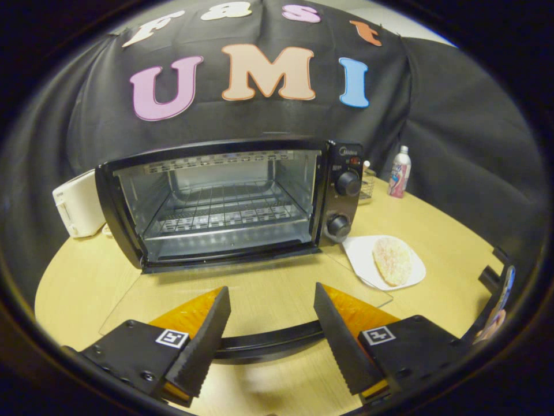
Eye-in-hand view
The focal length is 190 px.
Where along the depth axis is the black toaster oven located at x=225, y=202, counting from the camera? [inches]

15.3 in

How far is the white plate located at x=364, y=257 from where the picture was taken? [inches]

11.1 in

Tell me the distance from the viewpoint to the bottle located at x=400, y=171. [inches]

20.6 in

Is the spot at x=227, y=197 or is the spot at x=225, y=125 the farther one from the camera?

The spot at x=225, y=125

